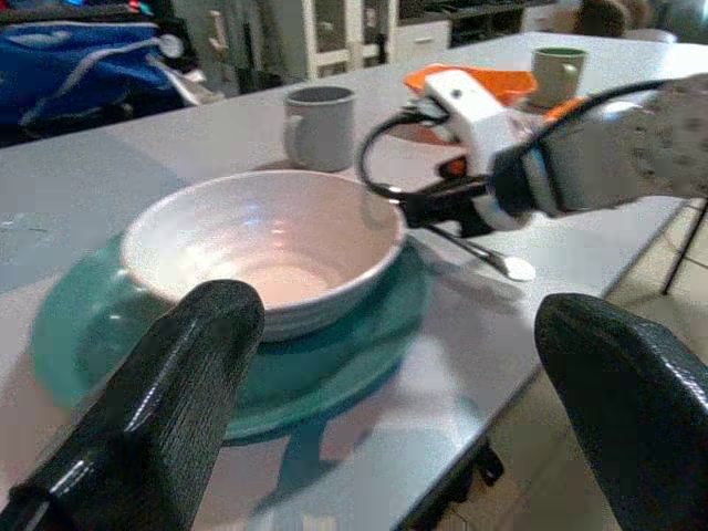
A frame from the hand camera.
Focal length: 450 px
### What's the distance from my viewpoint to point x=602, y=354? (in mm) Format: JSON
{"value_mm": 78}

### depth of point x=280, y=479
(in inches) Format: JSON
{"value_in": 8.1}

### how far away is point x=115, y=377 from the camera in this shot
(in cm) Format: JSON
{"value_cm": 6.3}

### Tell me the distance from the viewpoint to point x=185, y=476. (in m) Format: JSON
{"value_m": 0.067}

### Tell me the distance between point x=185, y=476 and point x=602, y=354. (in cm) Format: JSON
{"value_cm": 7.1}

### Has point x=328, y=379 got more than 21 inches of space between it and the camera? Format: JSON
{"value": false}

